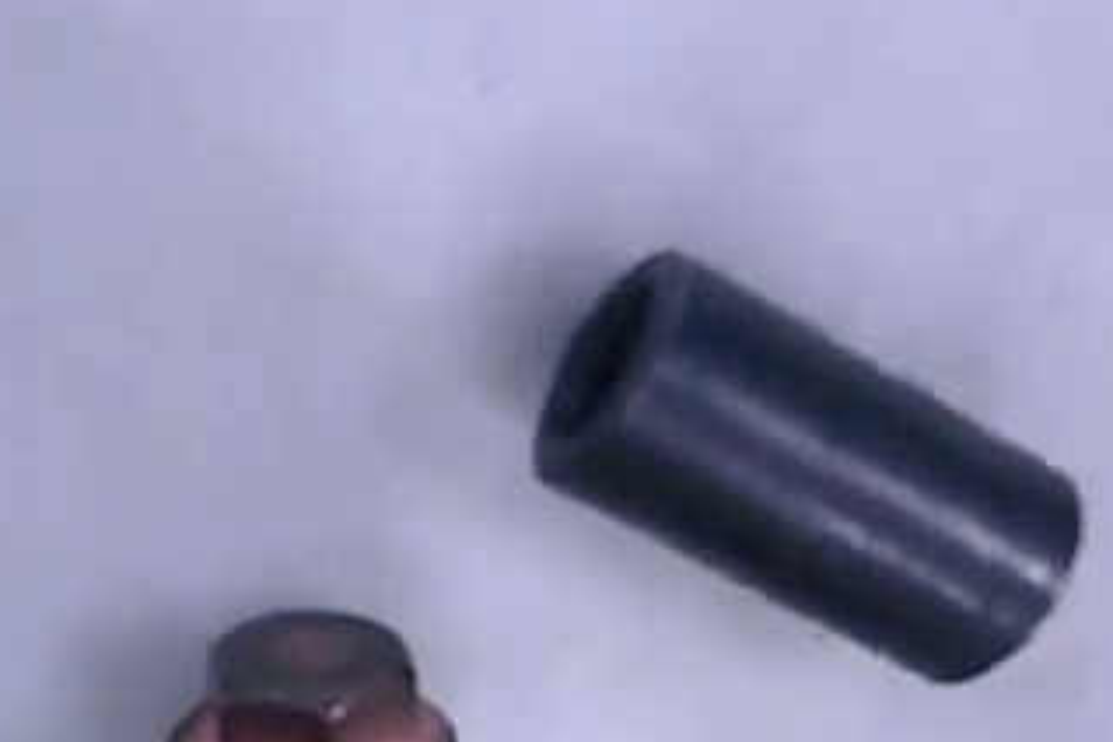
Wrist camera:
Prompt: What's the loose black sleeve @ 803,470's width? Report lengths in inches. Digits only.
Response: 0.7

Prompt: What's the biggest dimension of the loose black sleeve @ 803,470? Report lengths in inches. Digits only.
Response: 1.6

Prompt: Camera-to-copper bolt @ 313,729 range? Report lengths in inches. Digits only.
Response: 4.4

